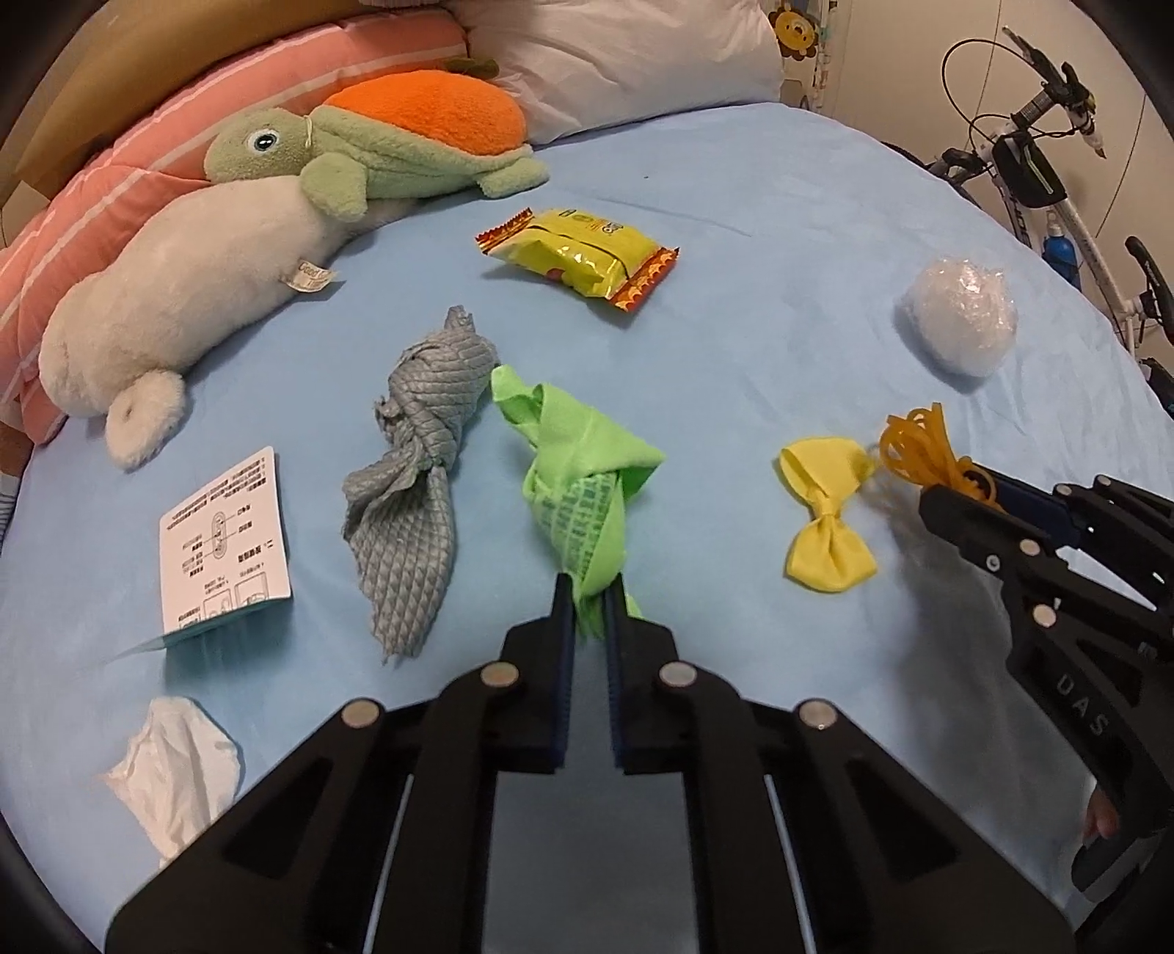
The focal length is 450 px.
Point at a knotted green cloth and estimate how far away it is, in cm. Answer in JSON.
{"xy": [579, 470], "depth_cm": 11.6}
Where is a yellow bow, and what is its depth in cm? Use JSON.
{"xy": [825, 505], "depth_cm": 14.9}
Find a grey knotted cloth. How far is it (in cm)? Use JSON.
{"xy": [417, 470], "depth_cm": 14.2}
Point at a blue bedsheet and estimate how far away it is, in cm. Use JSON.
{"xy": [734, 352], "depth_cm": 19.1}
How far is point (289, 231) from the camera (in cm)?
20.1
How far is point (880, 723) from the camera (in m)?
0.110
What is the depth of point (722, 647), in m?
0.129
